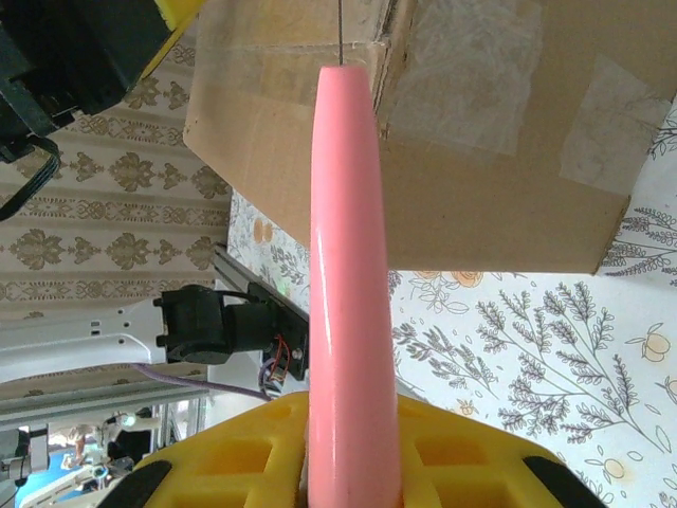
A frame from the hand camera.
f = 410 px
1. How far from the camera would you say the surface at (467, 280) is?
a. 0.04 metres b. 0.08 metres c. 0.15 metres d. 0.29 metres
d
2. Please identify which of the surface at (471, 458) and the surface at (515, 345) is nearest the camera.
a. the surface at (471, 458) b. the surface at (515, 345)
a
3. Which is nearest the camera out of the surface at (355, 144) and the surface at (39, 251)?
a. the surface at (355, 144) b. the surface at (39, 251)
a
4. Give me the depth of the surface at (439, 215).
a. 0.03 metres b. 0.30 metres c. 0.14 metres d. 0.07 metres
c
5. Next, the distance between the surface at (439, 215) and the surface at (39, 251).
a. 0.75 metres b. 0.38 metres
a
